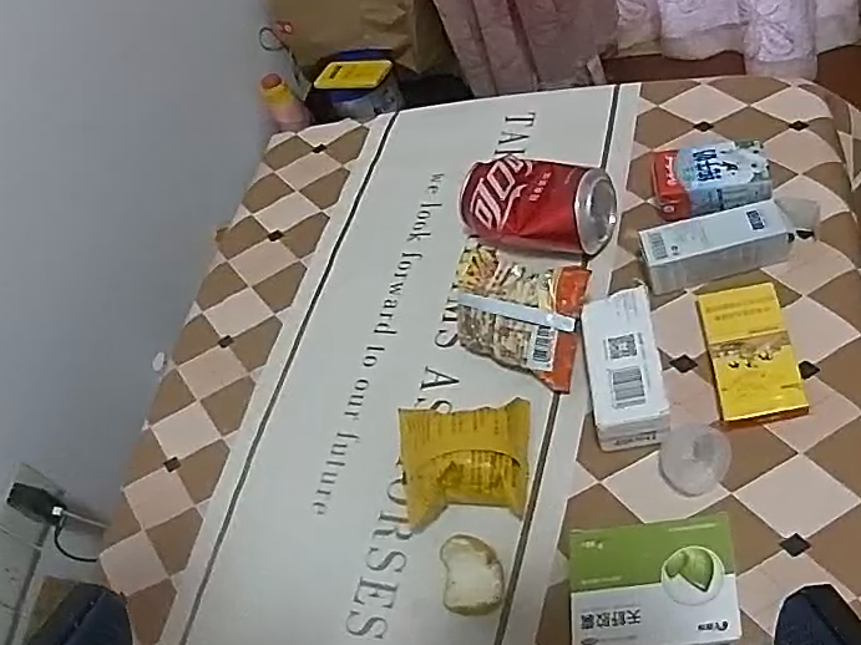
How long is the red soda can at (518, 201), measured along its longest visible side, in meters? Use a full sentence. The maximum extent of the red soda can at (518, 201) is roughly 0.117 m.
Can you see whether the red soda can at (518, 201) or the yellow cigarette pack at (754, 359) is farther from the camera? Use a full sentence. Out of the red soda can at (518, 201) and the yellow cigarette pack at (754, 359), the one further from the camera is the red soda can.
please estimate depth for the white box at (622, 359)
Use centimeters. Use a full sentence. Looking through the camera, the white box at (622, 359) is about 46.8 cm away.
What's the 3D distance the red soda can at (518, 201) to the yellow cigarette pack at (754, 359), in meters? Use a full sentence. The distance of the red soda can at (518, 201) from the yellow cigarette pack at (754, 359) is about 0.208 m.
